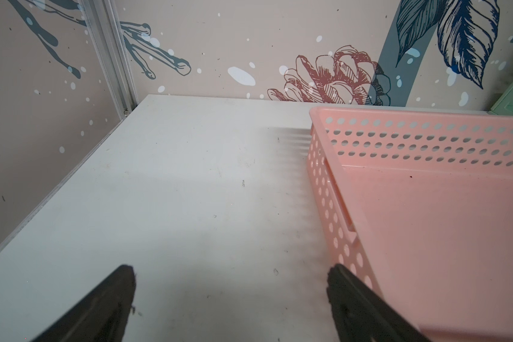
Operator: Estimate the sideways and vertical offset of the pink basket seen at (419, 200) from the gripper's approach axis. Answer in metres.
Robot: right: 0.230; down: 0.070
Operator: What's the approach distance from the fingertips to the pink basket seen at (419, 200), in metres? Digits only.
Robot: 0.137
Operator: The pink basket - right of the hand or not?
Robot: yes
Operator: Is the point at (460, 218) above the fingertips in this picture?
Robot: yes
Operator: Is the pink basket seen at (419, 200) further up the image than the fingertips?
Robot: yes
